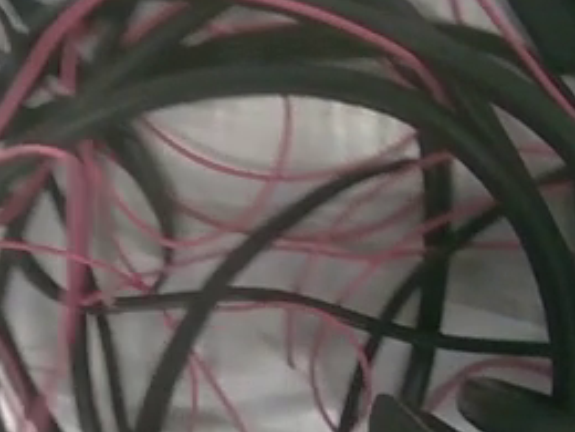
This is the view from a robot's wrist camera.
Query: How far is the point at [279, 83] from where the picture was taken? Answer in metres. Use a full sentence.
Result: Seen from the camera, the point at [279, 83] lies at a depth of 0.156 m.
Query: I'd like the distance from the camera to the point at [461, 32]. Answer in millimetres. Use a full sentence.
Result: The point at [461, 32] appears at a camera distance of 165 mm.
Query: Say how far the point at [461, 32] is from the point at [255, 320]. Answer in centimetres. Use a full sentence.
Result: In the real scene, the point at [461, 32] and the point at [255, 320] are separated by 7.2 cm, point to point.
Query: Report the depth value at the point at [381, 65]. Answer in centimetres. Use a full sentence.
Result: The estimated depth of the point at [381, 65] from the camera is 16.2 cm.
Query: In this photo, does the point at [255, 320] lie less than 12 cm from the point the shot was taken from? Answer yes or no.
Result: No
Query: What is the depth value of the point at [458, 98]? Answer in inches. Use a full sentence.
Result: Along the camera's viewing axis, the point at [458, 98] is 6.1 in out.
